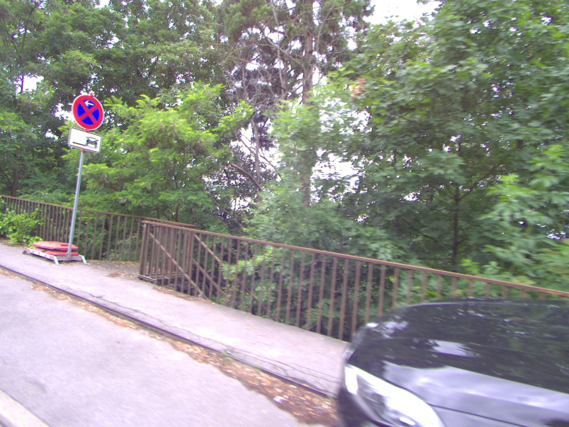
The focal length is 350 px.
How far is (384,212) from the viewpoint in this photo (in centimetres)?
519

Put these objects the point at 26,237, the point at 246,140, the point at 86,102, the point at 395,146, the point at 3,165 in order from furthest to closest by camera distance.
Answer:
the point at 246,140 → the point at 3,165 → the point at 26,237 → the point at 86,102 → the point at 395,146

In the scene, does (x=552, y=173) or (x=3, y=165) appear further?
(x=3, y=165)

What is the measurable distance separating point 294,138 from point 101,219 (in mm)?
5128

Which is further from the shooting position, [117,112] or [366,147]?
[117,112]

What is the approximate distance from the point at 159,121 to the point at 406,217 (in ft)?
16.4

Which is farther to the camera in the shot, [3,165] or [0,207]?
[3,165]

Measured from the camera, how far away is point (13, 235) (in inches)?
288

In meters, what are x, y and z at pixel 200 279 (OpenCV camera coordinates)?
(-4.46, 3.35, 18.27)

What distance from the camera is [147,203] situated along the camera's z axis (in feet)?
24.9

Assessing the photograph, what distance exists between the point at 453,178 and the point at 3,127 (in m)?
10.6

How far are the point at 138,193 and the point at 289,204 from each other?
401 cm

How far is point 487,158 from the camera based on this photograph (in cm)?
588

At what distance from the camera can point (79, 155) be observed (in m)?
8.54

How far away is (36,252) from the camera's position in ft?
20.8

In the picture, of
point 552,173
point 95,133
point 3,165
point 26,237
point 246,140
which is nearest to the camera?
point 552,173

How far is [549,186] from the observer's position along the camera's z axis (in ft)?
11.7

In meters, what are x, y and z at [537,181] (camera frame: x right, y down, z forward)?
(3.13, -0.38, 4.44)

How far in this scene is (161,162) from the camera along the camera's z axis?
7216mm

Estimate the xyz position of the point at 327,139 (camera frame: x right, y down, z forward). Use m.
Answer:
(0.63, -1.05, 5.19)

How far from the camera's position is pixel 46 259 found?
624cm

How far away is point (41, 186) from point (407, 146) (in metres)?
11.4

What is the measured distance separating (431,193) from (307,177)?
23.9 ft
